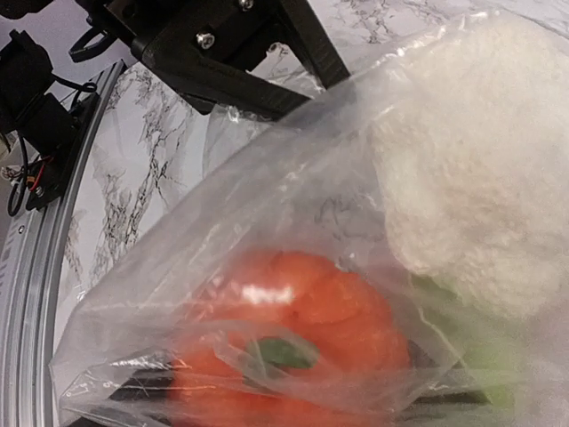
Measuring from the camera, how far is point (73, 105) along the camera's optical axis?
357mm

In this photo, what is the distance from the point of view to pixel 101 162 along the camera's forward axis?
263 millimetres

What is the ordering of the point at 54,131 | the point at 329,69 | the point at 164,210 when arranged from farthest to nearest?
the point at 54,131, the point at 164,210, the point at 329,69

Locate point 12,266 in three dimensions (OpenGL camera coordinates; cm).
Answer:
(-27.0, -5.6, -22.8)

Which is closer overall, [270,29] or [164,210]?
[270,29]

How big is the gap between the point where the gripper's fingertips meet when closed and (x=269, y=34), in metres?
0.130

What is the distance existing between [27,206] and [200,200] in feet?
0.831

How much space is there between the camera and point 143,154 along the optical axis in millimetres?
243

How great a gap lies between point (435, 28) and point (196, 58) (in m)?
0.240

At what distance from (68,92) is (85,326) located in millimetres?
488

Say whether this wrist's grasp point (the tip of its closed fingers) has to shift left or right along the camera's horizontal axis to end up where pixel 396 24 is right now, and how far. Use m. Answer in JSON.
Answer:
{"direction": "right", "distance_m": 0.116}

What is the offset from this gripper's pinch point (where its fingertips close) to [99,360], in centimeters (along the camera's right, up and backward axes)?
(-10.4, -3.5, -4.9)

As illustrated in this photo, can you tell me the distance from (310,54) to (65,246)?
237 millimetres

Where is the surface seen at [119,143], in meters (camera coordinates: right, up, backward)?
(-0.155, 0.066, -0.270)

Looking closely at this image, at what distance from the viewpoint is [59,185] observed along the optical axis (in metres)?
0.256

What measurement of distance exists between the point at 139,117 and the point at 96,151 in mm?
59

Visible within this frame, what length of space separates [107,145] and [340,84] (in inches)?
10.52

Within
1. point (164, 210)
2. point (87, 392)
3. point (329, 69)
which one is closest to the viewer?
point (329, 69)

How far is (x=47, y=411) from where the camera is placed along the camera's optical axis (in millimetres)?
134

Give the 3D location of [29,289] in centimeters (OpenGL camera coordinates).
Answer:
(-21.6, -6.8, -20.1)

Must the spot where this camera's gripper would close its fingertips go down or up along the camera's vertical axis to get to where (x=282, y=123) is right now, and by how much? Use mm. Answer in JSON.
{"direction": "up", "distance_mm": 83}

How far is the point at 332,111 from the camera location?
0.338ft

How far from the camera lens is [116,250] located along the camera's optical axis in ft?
0.624

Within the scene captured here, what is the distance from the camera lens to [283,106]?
10.2 centimetres

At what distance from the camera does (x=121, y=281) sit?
165mm

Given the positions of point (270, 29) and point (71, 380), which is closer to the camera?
point (270, 29)
